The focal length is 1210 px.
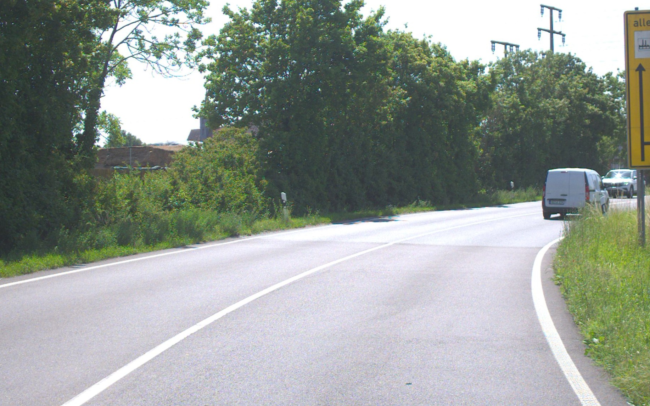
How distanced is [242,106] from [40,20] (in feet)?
68.4

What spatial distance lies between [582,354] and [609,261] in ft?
26.3

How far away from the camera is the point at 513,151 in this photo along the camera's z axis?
6376cm

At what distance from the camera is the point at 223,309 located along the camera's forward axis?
13956 millimetres

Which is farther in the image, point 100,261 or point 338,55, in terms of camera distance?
point 338,55

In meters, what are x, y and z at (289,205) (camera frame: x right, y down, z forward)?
(-1.12, 0.08, 38.26)

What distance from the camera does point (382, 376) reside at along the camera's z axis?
376 inches

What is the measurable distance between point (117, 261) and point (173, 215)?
9.75 meters

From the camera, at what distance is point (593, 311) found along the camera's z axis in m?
12.9

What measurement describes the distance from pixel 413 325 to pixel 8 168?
12122 millimetres

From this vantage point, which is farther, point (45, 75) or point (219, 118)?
point (219, 118)

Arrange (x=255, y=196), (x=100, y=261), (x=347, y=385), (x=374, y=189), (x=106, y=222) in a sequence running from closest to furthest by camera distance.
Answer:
1. (x=347, y=385)
2. (x=100, y=261)
3. (x=106, y=222)
4. (x=255, y=196)
5. (x=374, y=189)

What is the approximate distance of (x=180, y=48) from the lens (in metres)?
30.6

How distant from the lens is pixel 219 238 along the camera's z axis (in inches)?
1088

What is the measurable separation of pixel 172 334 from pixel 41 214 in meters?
11.5

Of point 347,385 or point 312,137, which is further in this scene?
point 312,137

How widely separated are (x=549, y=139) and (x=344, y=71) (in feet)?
101

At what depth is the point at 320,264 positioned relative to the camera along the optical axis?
21119mm

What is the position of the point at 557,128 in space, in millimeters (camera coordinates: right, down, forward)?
(13266, -4229, 69182)

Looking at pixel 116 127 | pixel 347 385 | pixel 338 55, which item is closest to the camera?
pixel 347 385

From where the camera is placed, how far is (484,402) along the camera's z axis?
8.54 metres

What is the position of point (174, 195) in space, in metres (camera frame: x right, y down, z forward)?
(-3.95, -0.19, 31.87)

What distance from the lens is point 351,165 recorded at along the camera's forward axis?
45057mm
